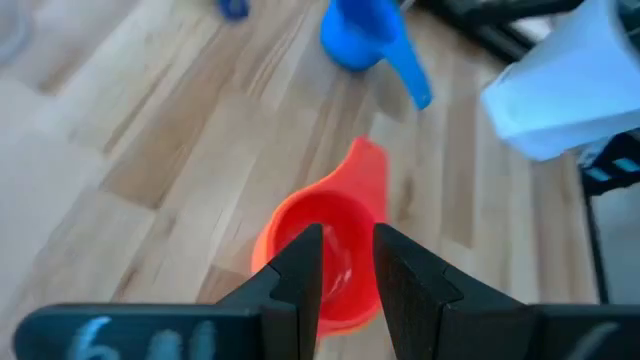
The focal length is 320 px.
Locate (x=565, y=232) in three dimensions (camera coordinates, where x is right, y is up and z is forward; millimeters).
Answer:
(289, -59, 381)

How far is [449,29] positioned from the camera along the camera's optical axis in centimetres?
44.7

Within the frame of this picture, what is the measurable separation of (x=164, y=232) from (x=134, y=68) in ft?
0.42

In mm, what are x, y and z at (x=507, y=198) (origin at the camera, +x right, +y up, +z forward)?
(208, -17, 361)

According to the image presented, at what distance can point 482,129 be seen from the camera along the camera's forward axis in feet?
1.28

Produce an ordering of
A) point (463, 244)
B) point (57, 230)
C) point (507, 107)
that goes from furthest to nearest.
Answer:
1. point (507, 107)
2. point (463, 244)
3. point (57, 230)

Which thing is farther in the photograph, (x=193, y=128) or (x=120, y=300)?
(x=193, y=128)

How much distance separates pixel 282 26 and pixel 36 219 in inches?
10.02

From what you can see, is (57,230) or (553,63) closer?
(57,230)

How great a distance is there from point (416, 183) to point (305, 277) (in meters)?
0.26

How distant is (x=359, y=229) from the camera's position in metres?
0.22

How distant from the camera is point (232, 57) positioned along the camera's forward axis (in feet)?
0.92

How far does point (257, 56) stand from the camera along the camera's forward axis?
0.29 metres

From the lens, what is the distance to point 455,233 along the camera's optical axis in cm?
31.0

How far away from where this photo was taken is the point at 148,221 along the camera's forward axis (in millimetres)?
207

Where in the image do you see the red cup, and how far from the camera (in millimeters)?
[345,255], 229 millimeters

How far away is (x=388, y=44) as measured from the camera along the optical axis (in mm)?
300

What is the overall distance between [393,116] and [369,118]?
3.2 centimetres
